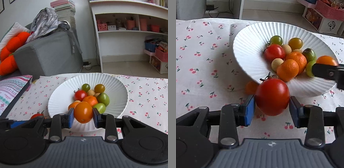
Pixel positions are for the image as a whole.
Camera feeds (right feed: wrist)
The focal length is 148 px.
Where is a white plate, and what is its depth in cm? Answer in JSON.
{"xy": [248, 48], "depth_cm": 27.8}
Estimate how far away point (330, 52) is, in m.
0.312
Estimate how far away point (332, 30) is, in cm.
127.6
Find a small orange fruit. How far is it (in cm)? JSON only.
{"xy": [250, 87], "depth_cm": 22.5}
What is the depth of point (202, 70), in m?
0.250
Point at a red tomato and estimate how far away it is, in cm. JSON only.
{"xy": [272, 97], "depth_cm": 14.0}
